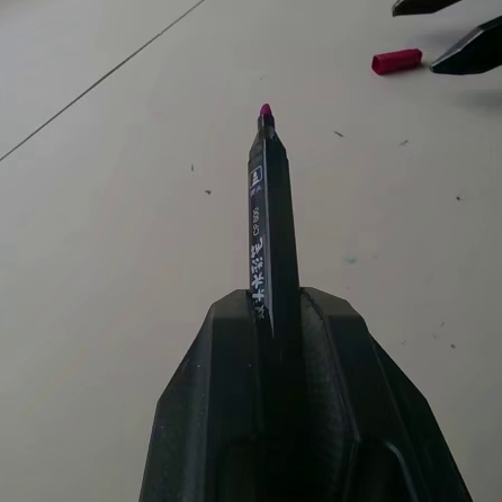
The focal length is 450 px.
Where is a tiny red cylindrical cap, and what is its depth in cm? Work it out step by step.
Position in the image: (402, 60)
Edge pixels: (371, 66), (421, 57)
Span in pixels = √((421 - 371)² + (66 - 57)²) = 51 px
Physical span ≈ 3.1 cm
Depth = focal length × physical span / span in pixels = 450 × 3.1 / 51 = 27.4 cm
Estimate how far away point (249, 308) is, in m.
0.080
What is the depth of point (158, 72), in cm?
27.7
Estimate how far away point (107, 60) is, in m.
0.288
